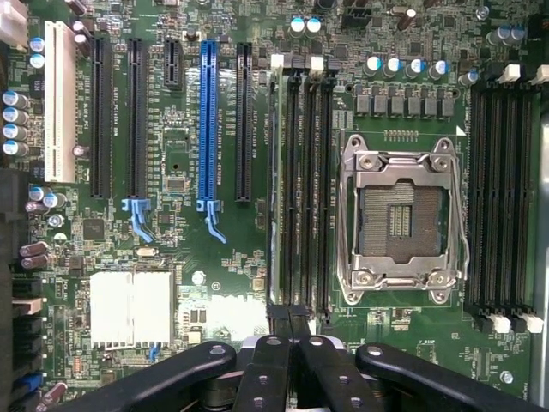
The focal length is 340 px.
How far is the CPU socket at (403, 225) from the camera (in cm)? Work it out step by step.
Actual size ≈ 8.3 cm
Edge pixels: (403, 152), (403, 289)
Size in the image = 289 - 152 = 137 px
Distance from the camera = focal length * actual size / size in the image = 340 * 8.3 / 137 = 20.6 cm
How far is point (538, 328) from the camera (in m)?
0.198
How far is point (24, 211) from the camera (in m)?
0.189
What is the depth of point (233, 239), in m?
0.203
